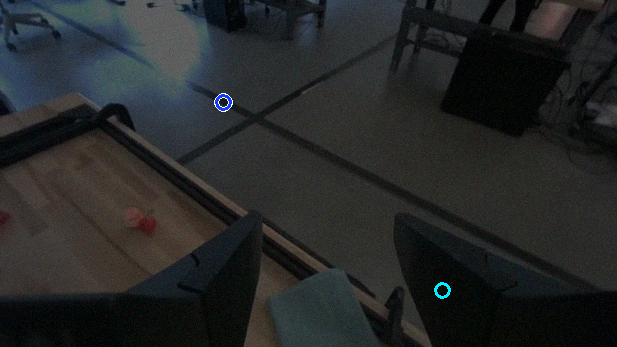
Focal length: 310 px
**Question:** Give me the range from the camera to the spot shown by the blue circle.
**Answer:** approx. 2.36 m

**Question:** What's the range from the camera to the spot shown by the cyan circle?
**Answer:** approx. 0.08 m

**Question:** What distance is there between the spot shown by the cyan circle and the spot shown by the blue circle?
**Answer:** approx. 2.43 m

